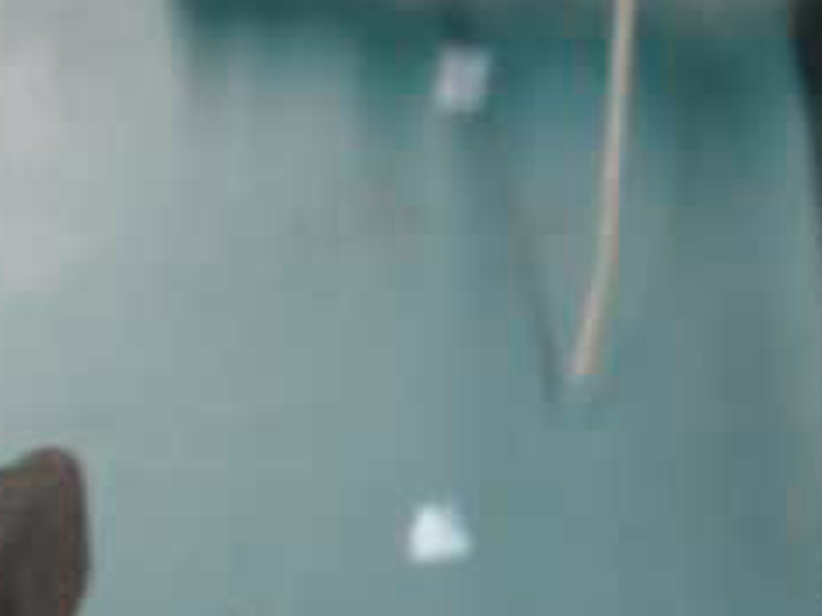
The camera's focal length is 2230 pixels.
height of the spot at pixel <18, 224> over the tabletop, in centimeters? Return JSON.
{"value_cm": 0.0}

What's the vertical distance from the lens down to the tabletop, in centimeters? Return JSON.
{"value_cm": 29.4}

